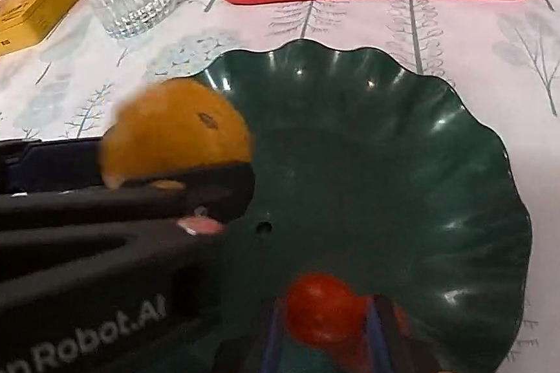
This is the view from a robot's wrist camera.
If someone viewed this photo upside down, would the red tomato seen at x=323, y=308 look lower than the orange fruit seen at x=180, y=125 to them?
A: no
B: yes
A: no

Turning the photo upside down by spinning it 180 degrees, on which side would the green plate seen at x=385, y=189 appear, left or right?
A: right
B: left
B: left

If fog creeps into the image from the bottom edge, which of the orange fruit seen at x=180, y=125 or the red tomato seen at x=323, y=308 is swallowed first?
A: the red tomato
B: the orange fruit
A: the red tomato

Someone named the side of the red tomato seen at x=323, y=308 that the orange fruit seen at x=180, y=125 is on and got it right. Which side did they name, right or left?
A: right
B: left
B: left

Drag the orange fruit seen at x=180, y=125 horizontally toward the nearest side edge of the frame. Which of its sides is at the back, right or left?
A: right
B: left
A: right

